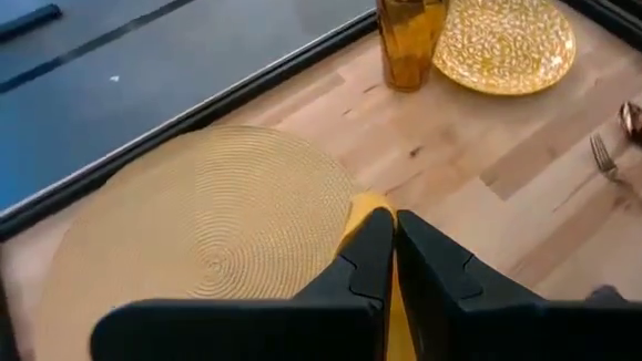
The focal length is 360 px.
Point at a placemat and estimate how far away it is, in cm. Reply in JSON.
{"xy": [211, 219], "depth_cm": 42.8}
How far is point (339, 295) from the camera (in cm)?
5.9
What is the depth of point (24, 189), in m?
1.432
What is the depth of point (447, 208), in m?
0.420
